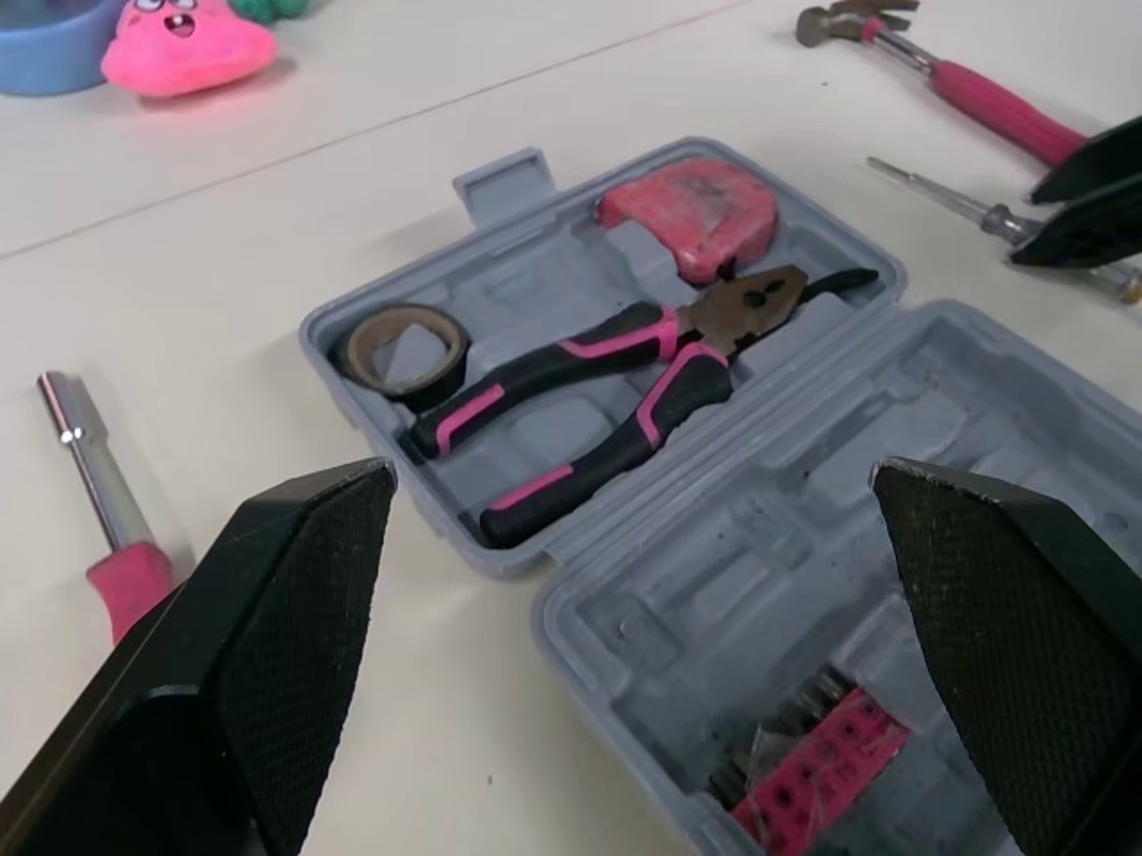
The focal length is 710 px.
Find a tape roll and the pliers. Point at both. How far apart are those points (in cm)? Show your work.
Tape roll: pixel (425, 391), depth ≈ 23.3 cm
Pliers: pixel (696, 337), depth ≈ 24.9 cm
Difference across the image ≈ 9.4 cm
Depth difference = 24.9 - 23.3 = 1.6 cm
Straight-line distance = sqrt(difference across the image^2 + depth difference^2) = sqrt(9.4^2 + 1.6^2) = 9.5 cm
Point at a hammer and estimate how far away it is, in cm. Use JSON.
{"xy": [969, 93], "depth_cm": 35.7}
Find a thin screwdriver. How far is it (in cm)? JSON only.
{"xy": [960, 204], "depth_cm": 31.8}
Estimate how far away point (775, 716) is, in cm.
17.8
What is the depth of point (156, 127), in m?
0.343
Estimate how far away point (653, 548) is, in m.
0.198
